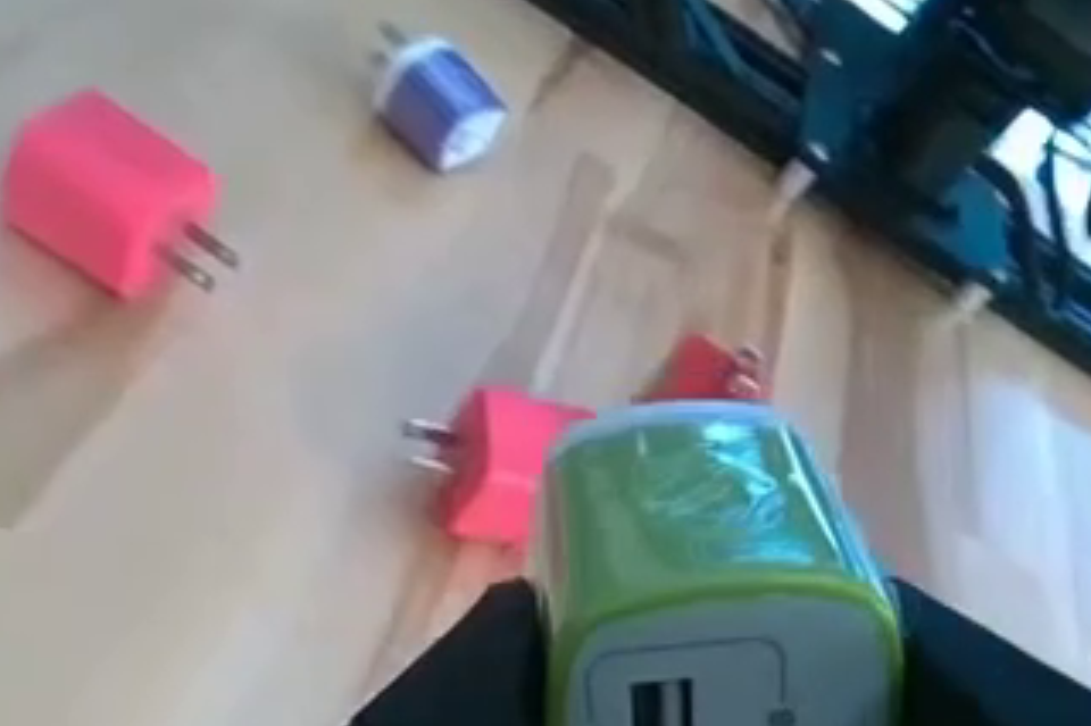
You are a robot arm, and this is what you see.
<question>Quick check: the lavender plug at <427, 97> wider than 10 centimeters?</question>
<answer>No</answer>
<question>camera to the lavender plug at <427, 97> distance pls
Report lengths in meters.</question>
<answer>It's 0.378 meters away.</answer>
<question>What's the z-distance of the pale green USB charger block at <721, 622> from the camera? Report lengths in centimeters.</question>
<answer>About 8.4 centimeters from the camera.</answer>
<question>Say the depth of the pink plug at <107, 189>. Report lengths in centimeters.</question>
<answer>About 26.8 centimeters from the camera.</answer>
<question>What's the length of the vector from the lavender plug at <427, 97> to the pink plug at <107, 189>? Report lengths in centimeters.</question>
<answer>It's about 13.7 centimeters.</answer>
